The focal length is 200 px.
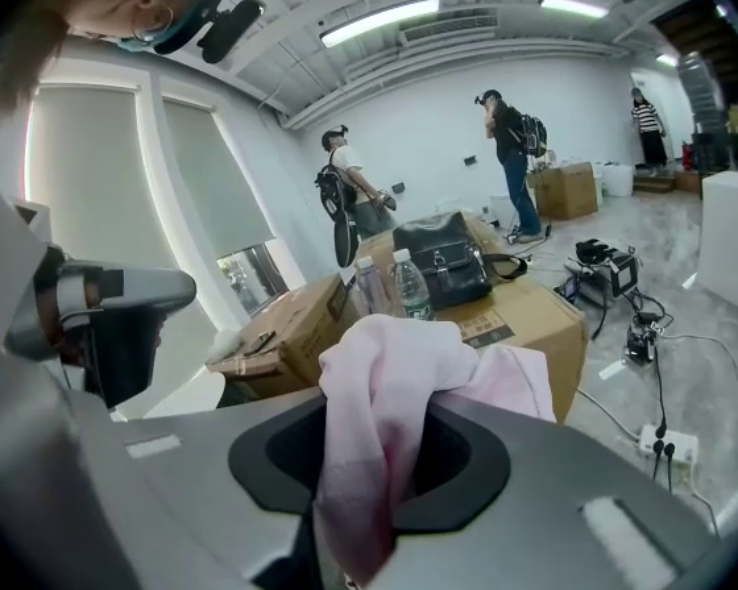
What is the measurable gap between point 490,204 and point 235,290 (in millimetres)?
3196

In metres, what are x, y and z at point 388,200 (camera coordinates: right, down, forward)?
(0.144, -0.726, 1.439)

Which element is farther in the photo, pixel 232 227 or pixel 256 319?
pixel 232 227

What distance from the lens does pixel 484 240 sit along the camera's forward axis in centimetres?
61.3

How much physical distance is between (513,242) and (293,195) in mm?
2477

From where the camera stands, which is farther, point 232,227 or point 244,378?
point 232,227

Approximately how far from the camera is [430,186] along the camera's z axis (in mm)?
2531

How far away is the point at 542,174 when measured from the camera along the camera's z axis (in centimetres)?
174.0

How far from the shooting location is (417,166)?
245.1 centimetres

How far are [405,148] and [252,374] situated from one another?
120.45 inches

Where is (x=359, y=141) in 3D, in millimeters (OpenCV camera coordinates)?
(-157, -2209, 2437)

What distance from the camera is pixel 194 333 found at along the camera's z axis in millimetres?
963

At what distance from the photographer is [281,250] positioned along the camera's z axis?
5.757 ft

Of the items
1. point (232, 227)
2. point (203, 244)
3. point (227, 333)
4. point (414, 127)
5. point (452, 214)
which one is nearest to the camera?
point (452, 214)

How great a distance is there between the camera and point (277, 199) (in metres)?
1.750

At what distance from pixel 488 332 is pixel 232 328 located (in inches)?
52.14

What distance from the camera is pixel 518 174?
4.742 ft
